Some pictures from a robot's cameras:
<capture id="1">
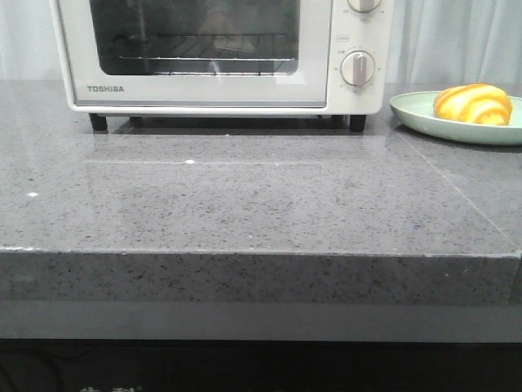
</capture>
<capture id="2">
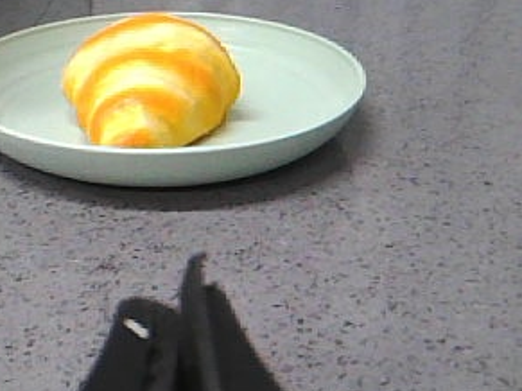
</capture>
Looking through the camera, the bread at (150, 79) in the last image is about 37.5 cm away.
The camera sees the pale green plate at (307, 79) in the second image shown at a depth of 46.1 cm.
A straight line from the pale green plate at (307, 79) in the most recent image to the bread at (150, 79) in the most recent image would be 11.3 cm long.
